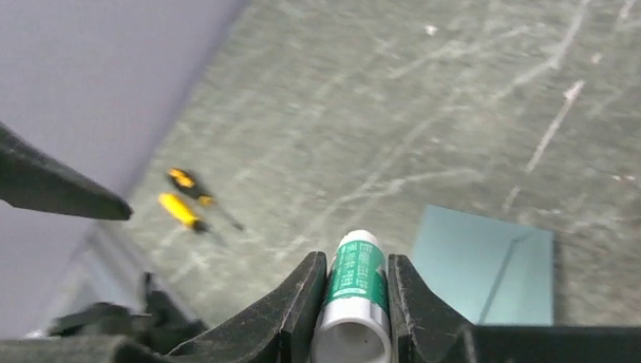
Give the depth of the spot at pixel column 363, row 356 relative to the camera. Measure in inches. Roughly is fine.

4

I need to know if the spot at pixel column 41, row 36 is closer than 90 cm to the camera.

Yes.

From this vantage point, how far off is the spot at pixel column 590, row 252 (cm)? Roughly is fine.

35

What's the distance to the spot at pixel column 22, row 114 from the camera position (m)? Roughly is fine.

0.62

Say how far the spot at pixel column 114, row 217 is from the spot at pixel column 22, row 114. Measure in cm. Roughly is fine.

52

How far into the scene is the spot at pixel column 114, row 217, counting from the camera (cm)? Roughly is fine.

20

